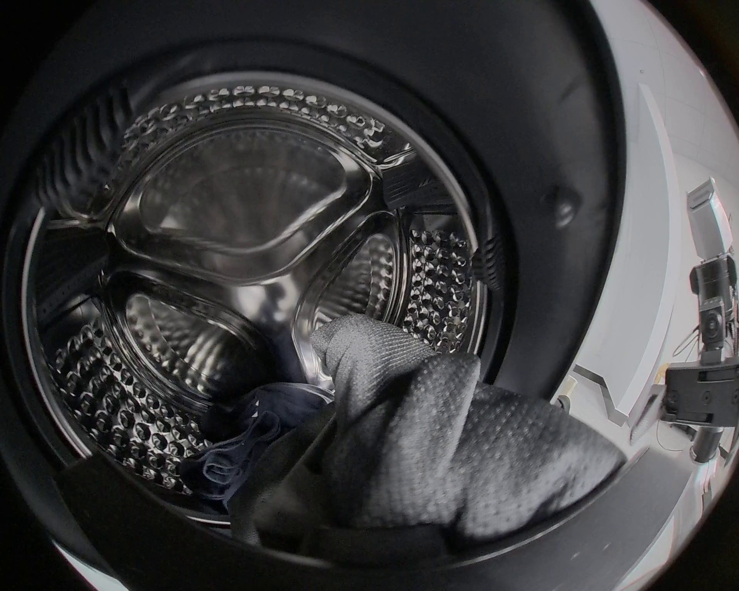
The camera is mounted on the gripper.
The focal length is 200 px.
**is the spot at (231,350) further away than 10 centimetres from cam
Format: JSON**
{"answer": true}

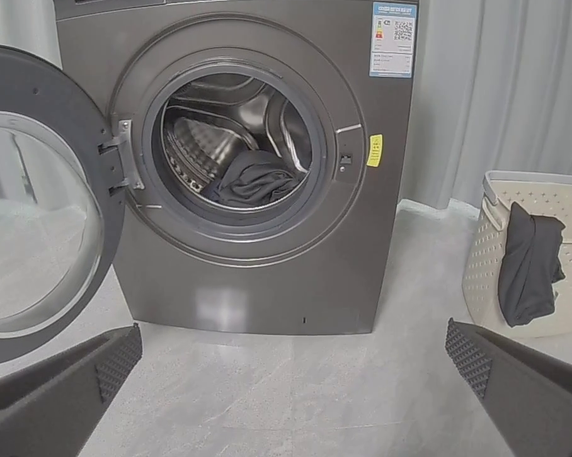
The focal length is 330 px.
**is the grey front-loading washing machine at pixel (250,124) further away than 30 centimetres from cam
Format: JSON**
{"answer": true}

